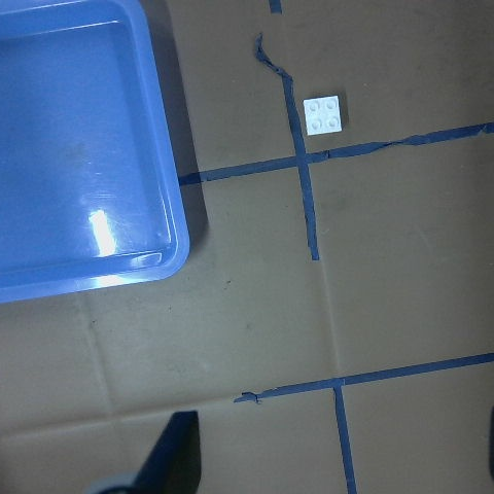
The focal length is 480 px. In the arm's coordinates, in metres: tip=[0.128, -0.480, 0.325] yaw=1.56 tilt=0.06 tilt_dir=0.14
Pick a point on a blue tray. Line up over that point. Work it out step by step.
Blue tray: at (79, 206)
Where the gripper would land: (316, 256)
Gap right in the picture ≈ -0.234 m
Gap up in the picture ≈ 0.054 m
Picture right, in the arm's axes = (cos(yaw), sin(yaw)) = (cos(1.56), sin(1.56)) = (0.011, 1.000)
Picture up, in the arm's axes = (-sin(yaw), cos(yaw)) = (-1.000, 0.011)
Move = gap right * picture right + gap up * picture up = -0.234 * (0.011, 1.000) + 0.054 * (-1.000, 0.011) = (-0.057, -0.233) m
Goal = tip + move = (0.128, -0.480) + (-0.057, -0.233) = (0.071, -0.713) m
Distance to move = sqrt((-0.057)^2 + (-0.233)^2) = 0.240 m
Lined up to begin with (within 0.02 m)? 0.240 >= 0.02, so no
